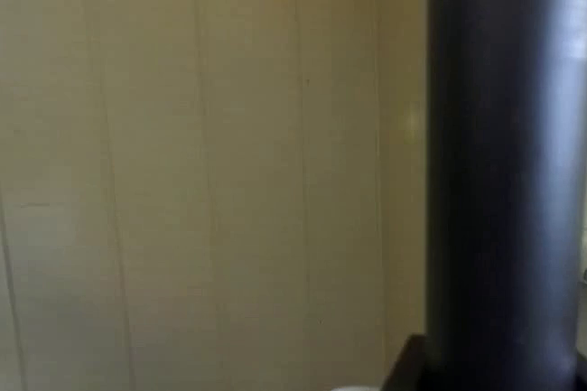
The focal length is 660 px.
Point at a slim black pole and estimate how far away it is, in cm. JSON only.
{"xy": [510, 3], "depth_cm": 11.3}
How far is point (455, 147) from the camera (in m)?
0.121
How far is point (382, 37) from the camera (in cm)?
56.7
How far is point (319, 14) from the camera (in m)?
0.551
